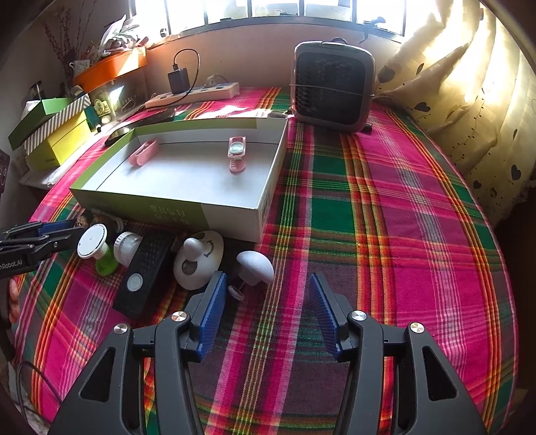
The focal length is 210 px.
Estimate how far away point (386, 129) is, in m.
0.290
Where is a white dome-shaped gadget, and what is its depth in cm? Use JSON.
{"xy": [198, 259], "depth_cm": 11.8}
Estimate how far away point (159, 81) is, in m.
0.505
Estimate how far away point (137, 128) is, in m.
0.247
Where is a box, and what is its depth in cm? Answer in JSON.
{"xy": [188, 187], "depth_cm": 19.2}
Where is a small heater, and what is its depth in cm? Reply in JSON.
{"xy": [332, 83], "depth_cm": 21.2}
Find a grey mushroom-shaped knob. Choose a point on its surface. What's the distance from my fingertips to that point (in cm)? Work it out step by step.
Where the fingertips would meet: at (268, 281), depth ≈ 12.9 cm
Grey mushroom-shaped knob: at (255, 269), depth ≈ 11.3 cm
Forward = object depth - fingertip depth = 11.3 - 12.9 = -1.6 cm
Right of the fingertips ≈ -0.7 cm
Down from the fingertips ≈ -1.1 cm
Distance = √(forward² + right² + down²) = √((-1.6)² + (-0.7)² + (-1.1)²) = 2.1 cm
